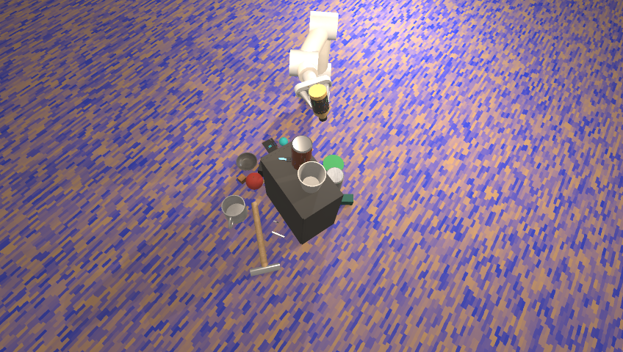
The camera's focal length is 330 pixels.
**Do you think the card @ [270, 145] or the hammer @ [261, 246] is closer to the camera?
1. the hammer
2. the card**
1

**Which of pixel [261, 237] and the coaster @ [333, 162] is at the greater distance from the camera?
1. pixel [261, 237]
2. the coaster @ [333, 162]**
2

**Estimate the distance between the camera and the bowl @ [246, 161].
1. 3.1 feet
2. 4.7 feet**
2

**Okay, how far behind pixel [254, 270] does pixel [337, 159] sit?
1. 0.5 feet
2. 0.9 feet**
2

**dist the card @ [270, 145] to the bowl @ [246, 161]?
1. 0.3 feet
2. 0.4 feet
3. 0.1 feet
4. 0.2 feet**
2

